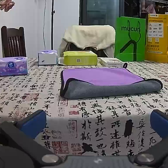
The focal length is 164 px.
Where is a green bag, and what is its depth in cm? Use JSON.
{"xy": [129, 38], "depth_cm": 94.3}
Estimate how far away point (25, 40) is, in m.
1.574
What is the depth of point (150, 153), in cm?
6.2
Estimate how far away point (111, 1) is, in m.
2.368
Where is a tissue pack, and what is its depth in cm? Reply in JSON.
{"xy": [12, 66], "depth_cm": 56.6}
